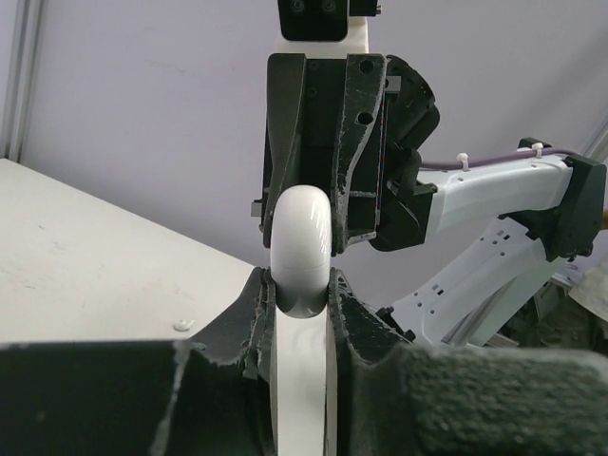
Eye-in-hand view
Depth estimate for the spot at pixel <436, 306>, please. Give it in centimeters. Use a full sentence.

The z-distance from the camera to the spot at pixel <436, 306> is 45.3cm.

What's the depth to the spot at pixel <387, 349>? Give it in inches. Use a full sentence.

Relative to the camera, the spot at pixel <387, 349> sits at a depth of 2.8in.

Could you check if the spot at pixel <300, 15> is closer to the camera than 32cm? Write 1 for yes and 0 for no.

1

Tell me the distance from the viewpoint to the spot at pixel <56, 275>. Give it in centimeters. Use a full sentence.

The distance between the lens and the spot at pixel <56, 275> is 51.0cm.

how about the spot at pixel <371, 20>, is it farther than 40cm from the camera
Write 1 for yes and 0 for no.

1

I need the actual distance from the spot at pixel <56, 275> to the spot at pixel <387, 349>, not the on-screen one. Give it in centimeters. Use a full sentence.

The distance from the spot at pixel <56, 275> to the spot at pixel <387, 349> is 56.7cm.

